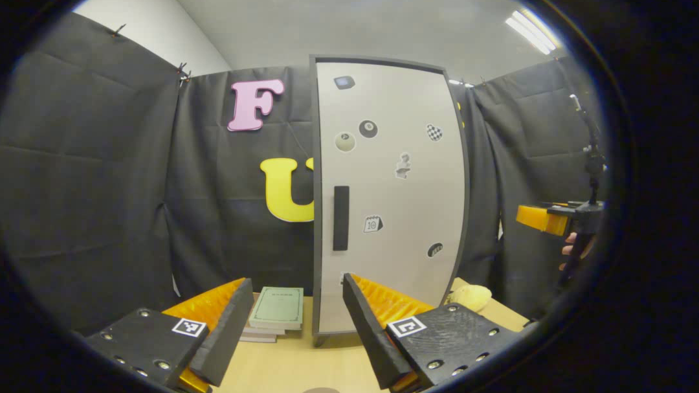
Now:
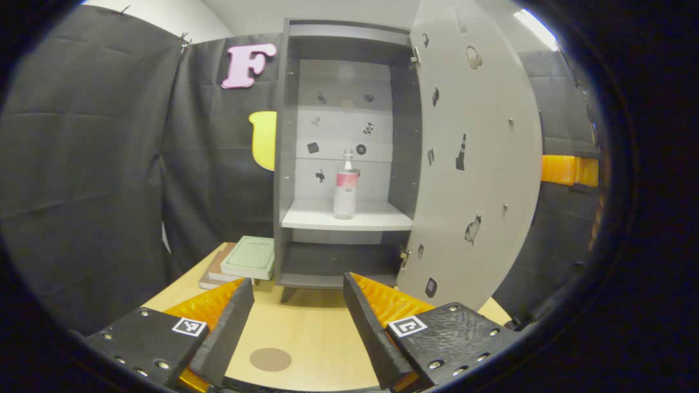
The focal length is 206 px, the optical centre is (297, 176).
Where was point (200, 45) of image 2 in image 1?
[200, 79]
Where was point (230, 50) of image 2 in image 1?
[234, 86]
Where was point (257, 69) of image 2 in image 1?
[265, 109]
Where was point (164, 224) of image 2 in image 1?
[174, 275]
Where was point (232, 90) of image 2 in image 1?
[239, 133]
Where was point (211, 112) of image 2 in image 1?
[218, 157]
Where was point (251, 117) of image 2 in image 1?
[262, 164]
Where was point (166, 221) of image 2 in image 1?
[175, 272]
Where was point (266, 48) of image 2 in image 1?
[273, 84]
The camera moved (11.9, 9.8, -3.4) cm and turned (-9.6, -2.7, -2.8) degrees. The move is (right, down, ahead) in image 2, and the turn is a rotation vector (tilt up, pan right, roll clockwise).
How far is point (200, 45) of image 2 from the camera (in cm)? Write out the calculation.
Same point in image 1: (200, 79)
Lens distortion: too large to triangulate
Depth by eye ~ 96.0 cm
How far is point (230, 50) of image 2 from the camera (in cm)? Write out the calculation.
Same point in image 1: (234, 86)
Lens distortion: too large to triangulate
Depth by eye ~ 95.1 cm
